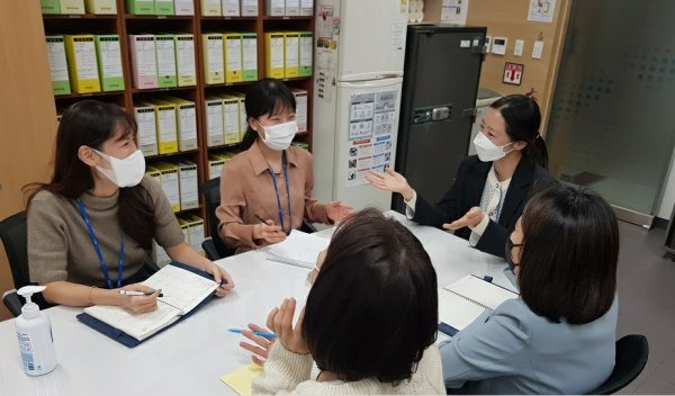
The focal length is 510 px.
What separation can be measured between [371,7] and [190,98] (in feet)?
4.10

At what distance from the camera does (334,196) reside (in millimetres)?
3561

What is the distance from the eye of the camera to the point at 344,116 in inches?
132

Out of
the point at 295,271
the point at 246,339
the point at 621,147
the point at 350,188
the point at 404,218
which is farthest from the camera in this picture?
the point at 621,147

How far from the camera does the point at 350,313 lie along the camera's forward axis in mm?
799

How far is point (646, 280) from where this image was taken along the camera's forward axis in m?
3.40

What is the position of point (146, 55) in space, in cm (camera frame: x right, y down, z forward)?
(-102, -76, 275)

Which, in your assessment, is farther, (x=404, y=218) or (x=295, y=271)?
(x=404, y=218)

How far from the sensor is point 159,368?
127 centimetres

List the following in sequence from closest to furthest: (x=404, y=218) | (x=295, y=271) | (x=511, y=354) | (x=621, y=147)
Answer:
(x=511, y=354)
(x=295, y=271)
(x=404, y=218)
(x=621, y=147)

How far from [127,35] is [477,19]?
3.24m

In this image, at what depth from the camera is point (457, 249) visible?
2.03m

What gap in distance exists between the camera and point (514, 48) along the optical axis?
454 centimetres

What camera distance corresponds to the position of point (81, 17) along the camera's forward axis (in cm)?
253

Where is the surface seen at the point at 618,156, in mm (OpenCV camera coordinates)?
(2409, -352, 4410)

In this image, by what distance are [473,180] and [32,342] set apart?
1.72m

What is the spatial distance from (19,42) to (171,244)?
3.69 ft

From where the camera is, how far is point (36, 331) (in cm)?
118

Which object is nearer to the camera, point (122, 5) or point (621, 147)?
point (122, 5)

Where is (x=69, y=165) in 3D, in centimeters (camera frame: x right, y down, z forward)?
(-85, -10, 162)

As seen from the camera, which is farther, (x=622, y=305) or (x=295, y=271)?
(x=622, y=305)

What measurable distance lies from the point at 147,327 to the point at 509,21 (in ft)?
13.7

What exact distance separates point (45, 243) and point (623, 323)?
9.51 ft
